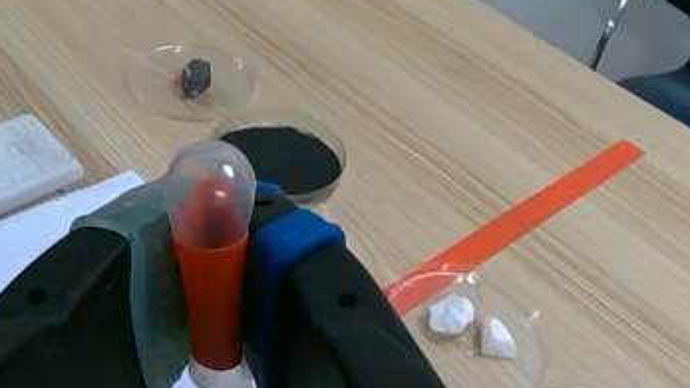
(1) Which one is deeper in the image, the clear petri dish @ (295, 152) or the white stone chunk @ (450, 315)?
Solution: the clear petri dish
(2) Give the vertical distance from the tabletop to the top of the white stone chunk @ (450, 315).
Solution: It reaches 1.5 cm.
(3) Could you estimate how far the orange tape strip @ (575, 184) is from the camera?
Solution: 54.3 cm or so.
